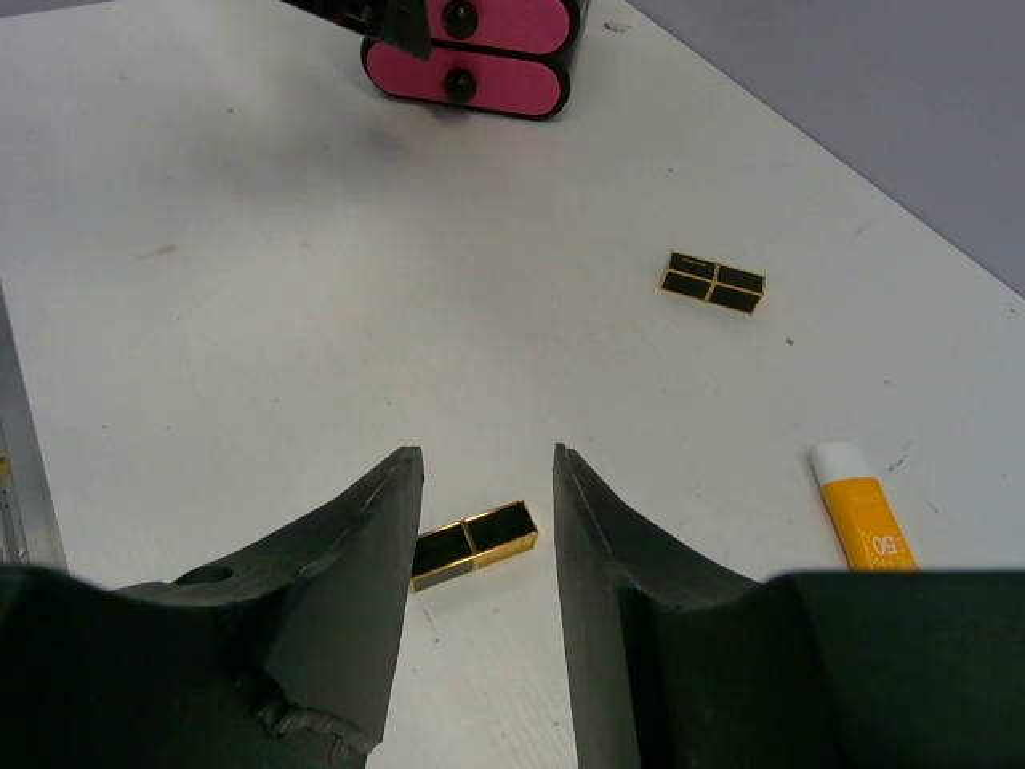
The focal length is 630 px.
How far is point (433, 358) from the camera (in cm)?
43.3
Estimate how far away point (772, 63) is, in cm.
62.8
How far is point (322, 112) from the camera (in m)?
0.584
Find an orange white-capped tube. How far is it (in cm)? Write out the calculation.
Location: (873, 543)
Edges: (833, 522), (884, 499)
Apparent span = sqrt((884 - 833)^2 + (522 - 499)^2) = 56 px
Actual span: about 3.3 cm
Distance from the camera = focal length * actual span / apparent span = 630 * 3.3 / 56 = 37.1 cm
